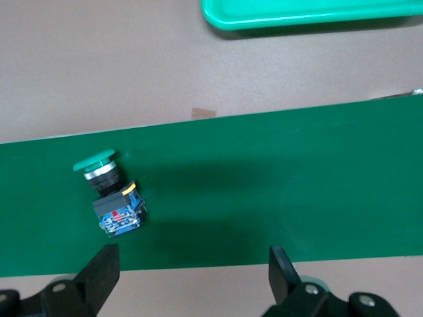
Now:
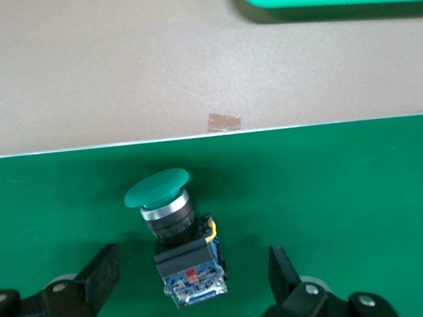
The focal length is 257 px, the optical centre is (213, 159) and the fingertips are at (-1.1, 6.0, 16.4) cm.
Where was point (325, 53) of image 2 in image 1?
[279, 60]
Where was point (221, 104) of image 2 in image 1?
[200, 101]
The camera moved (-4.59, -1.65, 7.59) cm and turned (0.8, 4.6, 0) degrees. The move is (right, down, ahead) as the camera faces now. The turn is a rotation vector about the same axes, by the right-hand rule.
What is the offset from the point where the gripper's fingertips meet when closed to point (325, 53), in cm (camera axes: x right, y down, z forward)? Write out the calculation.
Match in image 1: (279, 60)
Lens distortion: small
With the camera's turn undone = (279, 60) rotated by (-0.8, -4.6, 0) degrees = (257, 66)
Disparity in x = 257 - 325 = -68 px
Pixels from centre = 257 - 213 = 44 px
Depth = (focal length × move right - pixels from centre × move ahead) / disparity = (257 × (-4.59) - 44 × 7.59) / (-68) = (-1179.63 - 333.96) / (-68) = -1513.59 / (-68) = 22.3 cm
Right of the camera ≈ 9.8 cm
Down from the camera ≈ -9.3 cm
Offset = (right, down, depth) - fingertips = (9.8, -9.3, 22.3) - (-1.1, 6.0, 16.4) = (10.9, -15.3, 5.9) cm
Would the fingertips close on that exact spot? no
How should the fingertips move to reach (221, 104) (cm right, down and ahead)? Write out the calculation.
Match in image 1: (200, 101)
Lens distortion: small
With the camera's turn undone = (200, 101) rotated by (-0.8, -4.6, 0) degrees = (179, 104)
Disparity in x = 179 - 221 = -42 px
Pixels from centre = 179 - 213 = -34 px
Depth = (focal length × move right - pixels from centre × move ahead) / disparity = (257 × (-4.59) - (-34) × 7.59) / (-42) = (-1179.63 - (-258.06)) / (-42) = -921.57 / (-42) = 21.9 cm
Right of the camera = (x - centre x) × depth / focal length = (221 - 213) × 21.9 / 257 = 0.7 cm
Down from the camera = (y - centre y) × depth / focal length = (104 - 159) × 21.9 / 257 = -4.7 cm
Offset = (right, down, depth) - fingertips = (0.7, -4.7, 21.9) - (-1.1, 6.0, 16.4) = (1.8, -10.7, 5.5) cm
Would the fingertips close on that exact spot? no
